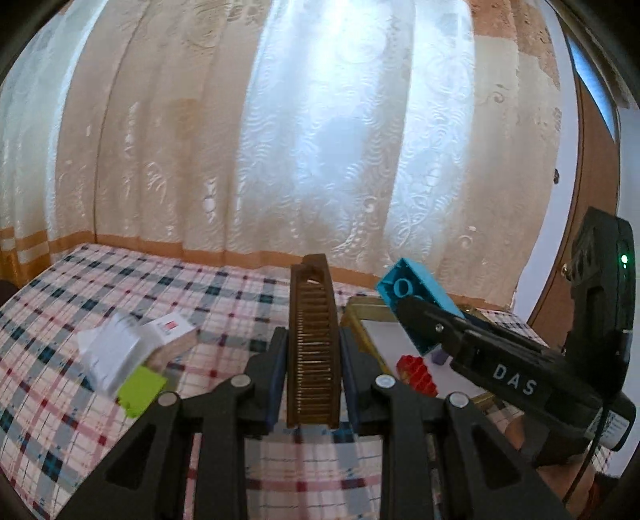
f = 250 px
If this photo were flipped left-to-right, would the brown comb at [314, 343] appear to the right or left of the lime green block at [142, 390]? left
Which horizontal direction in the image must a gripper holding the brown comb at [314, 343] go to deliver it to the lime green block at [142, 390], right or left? left
